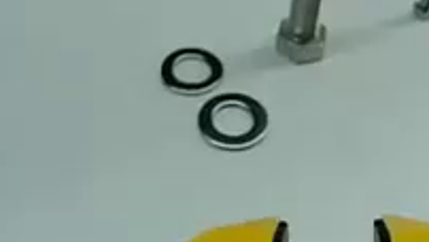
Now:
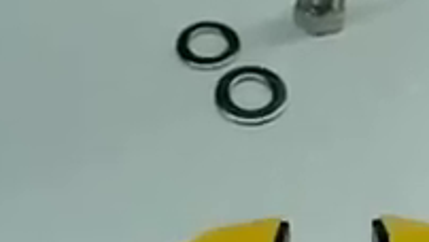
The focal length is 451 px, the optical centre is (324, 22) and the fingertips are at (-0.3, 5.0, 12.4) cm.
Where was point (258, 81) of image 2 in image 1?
[240, 107]
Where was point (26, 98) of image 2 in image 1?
[12, 116]
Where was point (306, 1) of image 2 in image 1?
[289, 30]
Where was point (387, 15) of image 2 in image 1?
[369, 45]
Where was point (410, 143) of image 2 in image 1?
[390, 168]
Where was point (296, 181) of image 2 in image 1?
[279, 200]
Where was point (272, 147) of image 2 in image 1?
[254, 170]
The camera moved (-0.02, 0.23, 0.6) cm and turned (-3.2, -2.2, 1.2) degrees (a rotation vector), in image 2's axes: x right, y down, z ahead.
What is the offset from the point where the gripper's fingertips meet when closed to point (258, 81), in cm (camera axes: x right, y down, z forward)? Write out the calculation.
In image 1: (240, 107)
Lens distortion: small
Corrected for the turn = (240, 107) rotated by (3.2, 2.2, -1.2) degrees = (260, 82)
Parallax in x = 260 - 258 = 2 px, too small to triangulate
Estimated depth ~ 23.4 cm
Right of the camera = (x - centre x) * depth / focal length = (258 - 324) * 23.4 / 451 = -3.4 cm
Down from the camera = (y - centre y) * depth / focal length = (81 - 22) * 23.4 / 451 = 3.1 cm
Offset = (right, down, depth) - fingertips = (-3.4, 3.1, 23.4) - (-0.3, 5.0, 12.4) = (-3.1, -1.9, 11.0) cm
Would the fingertips close on that exact spot? no
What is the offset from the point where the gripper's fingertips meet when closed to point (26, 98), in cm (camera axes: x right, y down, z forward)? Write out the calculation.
In image 1: (12, 116)
Lens distortion: too large to triangulate
Estimated depth ~ 19.9 cm
Right of the camera ~ -15.9 cm
Down from the camera ~ 4.0 cm
Offset = (right, down, depth) - fingertips = (-15.9, 4.0, 19.9) - (-0.3, 5.0, 12.4) = (-15.6, -1.0, 7.5) cm
Would the fingertips close on that exact spot? no
